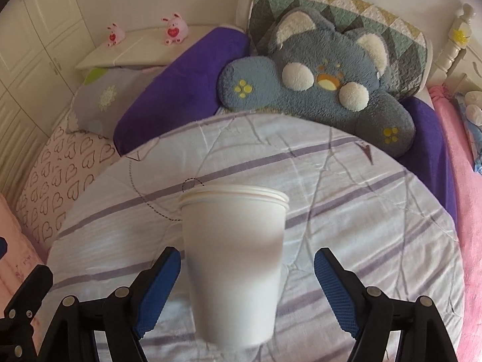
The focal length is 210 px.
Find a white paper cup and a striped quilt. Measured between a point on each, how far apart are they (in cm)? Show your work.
White paper cup: at (234, 226), depth ≈ 10.7 cm
Striped quilt: at (356, 204), depth ≈ 17.7 cm
Gap in the image plane ≈ 11.2 cm
Depth gap = 17.7 - 10.7 = 7.0 cm
Distance = √(gap in the image plane² + depth gap²) = √(11.2² + 7.0²) = 13.2 cm
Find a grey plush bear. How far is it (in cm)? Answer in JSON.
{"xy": [319, 74], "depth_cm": 49.9}
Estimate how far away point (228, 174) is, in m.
0.186
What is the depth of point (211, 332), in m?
0.106
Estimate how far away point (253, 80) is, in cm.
54.0
